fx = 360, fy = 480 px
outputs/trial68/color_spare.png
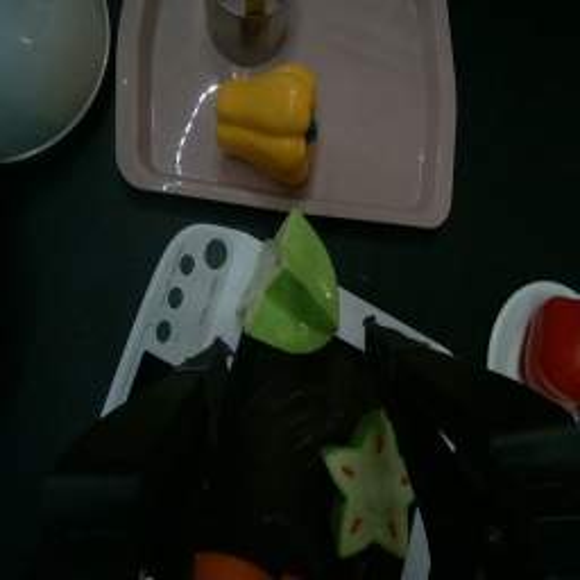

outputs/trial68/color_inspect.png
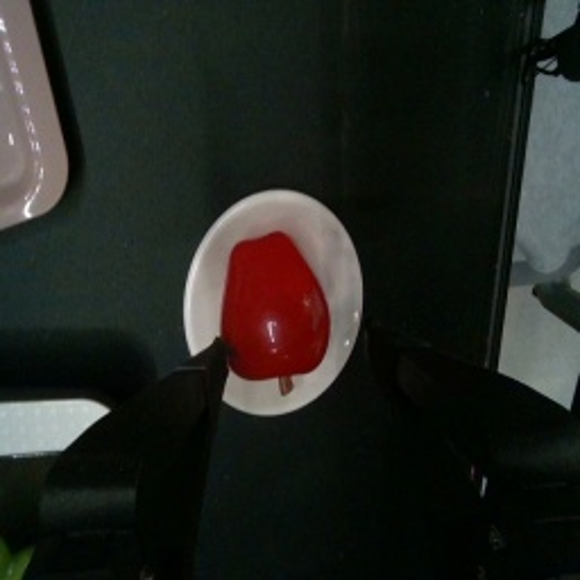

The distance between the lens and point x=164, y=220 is 176 mm.
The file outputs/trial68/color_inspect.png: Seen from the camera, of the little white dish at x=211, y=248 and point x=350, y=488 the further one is point x=350, y=488.
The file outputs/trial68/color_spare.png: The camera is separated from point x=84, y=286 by 196 mm.
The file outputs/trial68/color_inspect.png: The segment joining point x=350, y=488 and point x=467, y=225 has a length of 155 mm.
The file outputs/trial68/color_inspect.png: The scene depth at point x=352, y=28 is 171 mm.
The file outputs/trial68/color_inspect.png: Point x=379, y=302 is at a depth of 215 mm.
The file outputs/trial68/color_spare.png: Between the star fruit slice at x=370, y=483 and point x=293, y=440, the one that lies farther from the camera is point x=293, y=440.
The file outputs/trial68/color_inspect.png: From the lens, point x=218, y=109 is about 168 mm away.
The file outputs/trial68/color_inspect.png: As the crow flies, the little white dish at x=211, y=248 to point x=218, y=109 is 50 mm.
